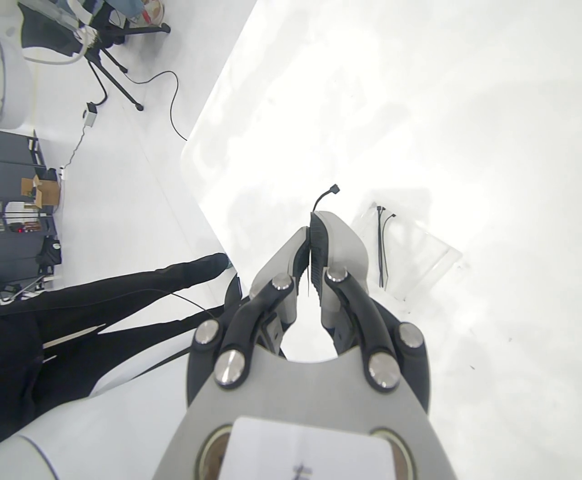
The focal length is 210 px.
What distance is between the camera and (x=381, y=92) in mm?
235

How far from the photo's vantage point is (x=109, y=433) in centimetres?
22.0

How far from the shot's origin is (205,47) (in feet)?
4.609

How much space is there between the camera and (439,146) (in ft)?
0.690

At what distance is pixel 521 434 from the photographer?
18.8cm

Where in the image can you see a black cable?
(173, 97)

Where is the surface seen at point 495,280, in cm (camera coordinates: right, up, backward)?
(17.9, -5.4, -19.3)

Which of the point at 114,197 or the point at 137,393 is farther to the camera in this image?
the point at 114,197

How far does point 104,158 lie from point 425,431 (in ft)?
11.028

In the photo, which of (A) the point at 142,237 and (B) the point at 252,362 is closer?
(B) the point at 252,362

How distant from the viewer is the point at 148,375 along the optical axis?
0.294m

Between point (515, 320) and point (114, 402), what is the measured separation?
1.478ft

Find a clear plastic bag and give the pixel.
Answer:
(409, 258)

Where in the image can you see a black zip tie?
[324, 196]

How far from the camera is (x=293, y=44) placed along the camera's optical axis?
28.9 cm

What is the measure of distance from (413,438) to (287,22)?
1.387 feet

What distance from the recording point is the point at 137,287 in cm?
77.5

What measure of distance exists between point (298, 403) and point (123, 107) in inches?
116.46

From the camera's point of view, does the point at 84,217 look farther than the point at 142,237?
Yes

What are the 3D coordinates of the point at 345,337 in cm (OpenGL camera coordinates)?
(1.4, -4.4, -7.8)
